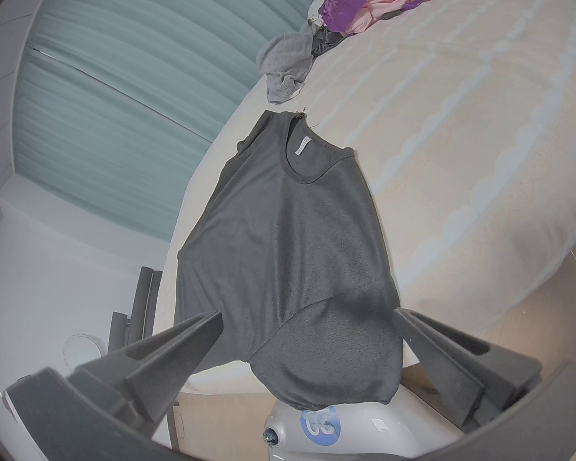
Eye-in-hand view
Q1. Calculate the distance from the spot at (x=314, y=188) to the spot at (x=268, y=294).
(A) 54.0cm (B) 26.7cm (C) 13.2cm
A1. (C)

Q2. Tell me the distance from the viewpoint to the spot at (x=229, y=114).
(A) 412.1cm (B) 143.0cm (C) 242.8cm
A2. (B)

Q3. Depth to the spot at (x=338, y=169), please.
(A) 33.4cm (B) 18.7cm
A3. (B)

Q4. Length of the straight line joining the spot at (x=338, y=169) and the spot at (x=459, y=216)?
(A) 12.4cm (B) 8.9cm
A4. (A)

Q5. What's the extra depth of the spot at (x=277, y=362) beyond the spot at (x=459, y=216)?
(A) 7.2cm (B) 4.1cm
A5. (A)

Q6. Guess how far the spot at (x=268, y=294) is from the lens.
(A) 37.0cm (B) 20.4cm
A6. (B)

